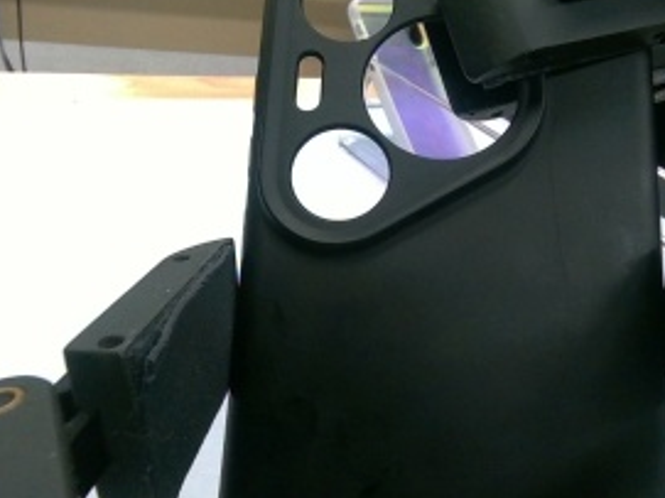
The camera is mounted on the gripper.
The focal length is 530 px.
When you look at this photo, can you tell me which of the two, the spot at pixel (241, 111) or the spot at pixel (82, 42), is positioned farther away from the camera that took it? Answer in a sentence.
Measured from the camera, the farther of the spot at pixel (241, 111) and the spot at pixel (82, 42) is the spot at pixel (82, 42).

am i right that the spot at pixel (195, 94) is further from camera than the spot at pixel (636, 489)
Yep

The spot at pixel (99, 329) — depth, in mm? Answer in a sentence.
The estimated depth of the spot at pixel (99, 329) from the camera is 72 mm.

